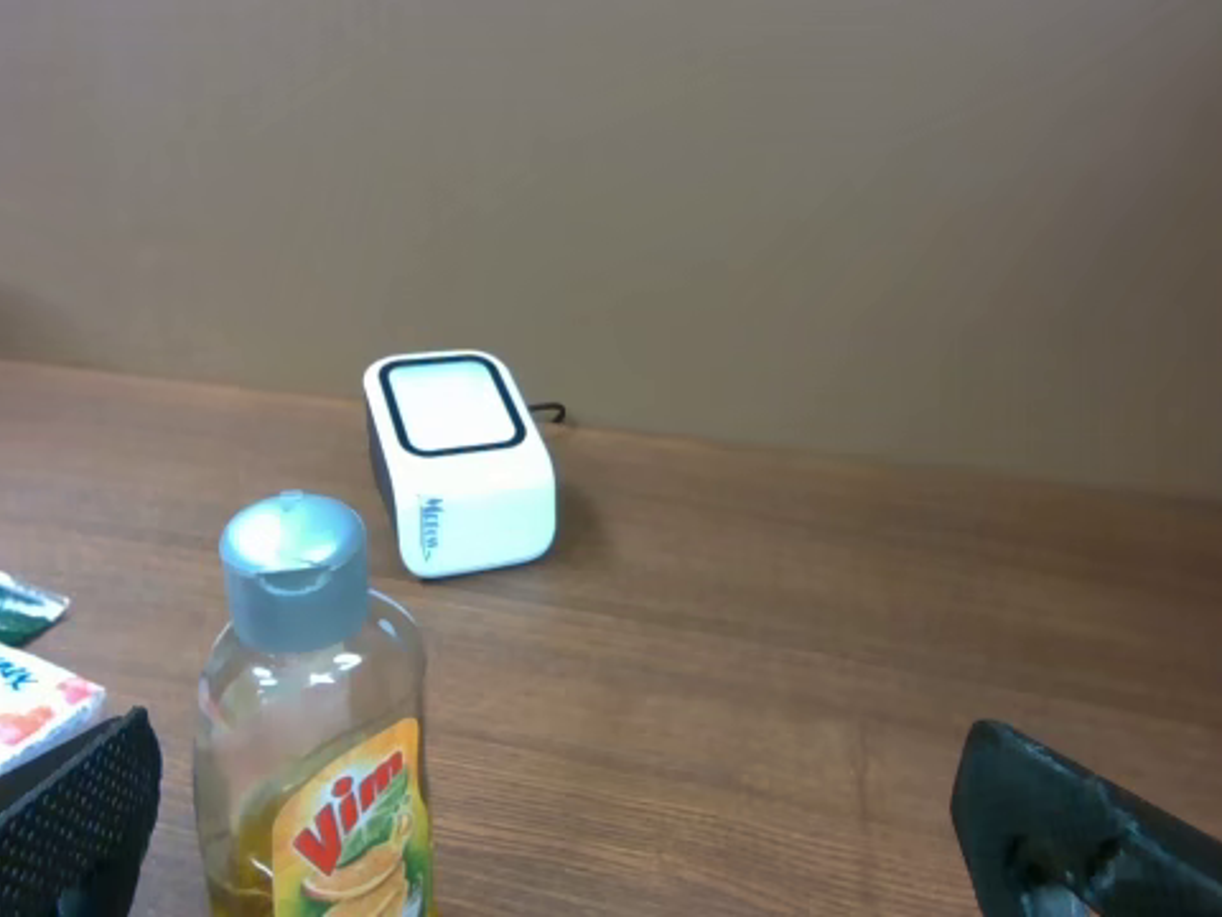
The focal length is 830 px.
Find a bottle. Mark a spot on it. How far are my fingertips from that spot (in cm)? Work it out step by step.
Where the fingertips would meet: at (555, 760), depth: about 9.5 cm
Bottle: at (306, 752), depth: about 18.8 cm
Ahead = object depth - fingertip depth = 18.8 - 9.5 = 9.3 cm
Right of the fingertips: about -5.7 cm
Down from the fingertips: about 3.3 cm
Distance = sqrt(ahead^2 + right^2 + down^2) = sqrt(9.3^2 + (-5.7)^2 + 3.3^2) = 11.4 cm
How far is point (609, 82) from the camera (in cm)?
53.2
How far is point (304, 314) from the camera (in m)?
0.647
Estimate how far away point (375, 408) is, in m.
0.466
